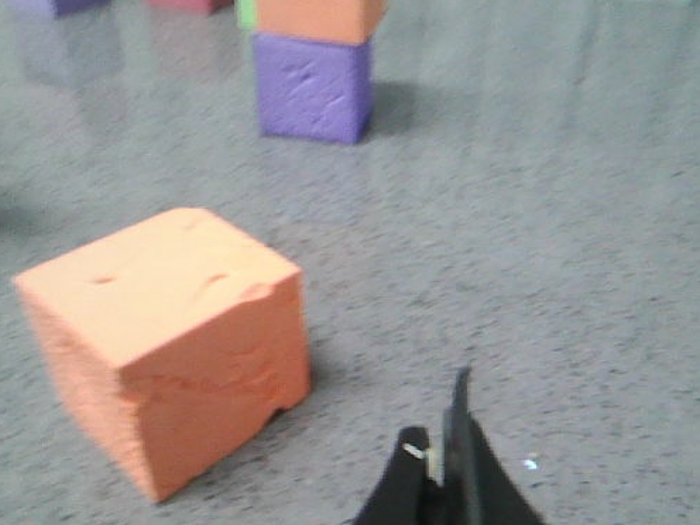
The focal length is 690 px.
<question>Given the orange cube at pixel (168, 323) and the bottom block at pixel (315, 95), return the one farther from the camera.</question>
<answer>bottom block</answer>
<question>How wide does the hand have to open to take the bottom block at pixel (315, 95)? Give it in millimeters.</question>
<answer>68</answer>
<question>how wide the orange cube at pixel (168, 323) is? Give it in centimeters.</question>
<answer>9.0</answer>
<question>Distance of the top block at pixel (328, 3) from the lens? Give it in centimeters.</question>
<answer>36.9</answer>
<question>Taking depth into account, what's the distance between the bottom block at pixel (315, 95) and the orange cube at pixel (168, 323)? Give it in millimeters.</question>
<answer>238</answer>
